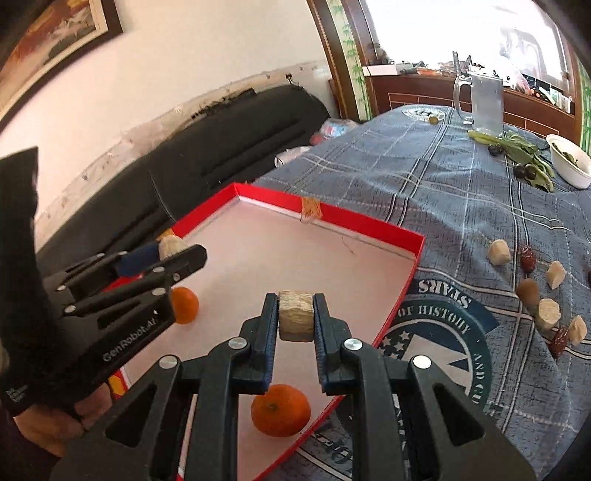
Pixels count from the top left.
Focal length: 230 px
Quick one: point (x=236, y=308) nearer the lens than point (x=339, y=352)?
No.
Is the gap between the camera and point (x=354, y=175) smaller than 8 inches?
No.
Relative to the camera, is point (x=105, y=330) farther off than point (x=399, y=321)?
No.
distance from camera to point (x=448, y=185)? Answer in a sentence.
The image puts point (x=448, y=185) at a depth of 9.4 inches.
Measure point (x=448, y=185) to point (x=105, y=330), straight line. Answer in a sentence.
The distance of point (x=448, y=185) from point (x=105, y=330) is about 13.7 inches.
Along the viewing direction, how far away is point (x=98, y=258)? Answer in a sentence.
From where the picture was taken, point (x=98, y=258) is about 5.3 inches away.
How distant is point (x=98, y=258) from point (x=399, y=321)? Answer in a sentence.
The Euclidean distance from point (x=399, y=321) to point (x=98, y=258) measures 9.5 inches.
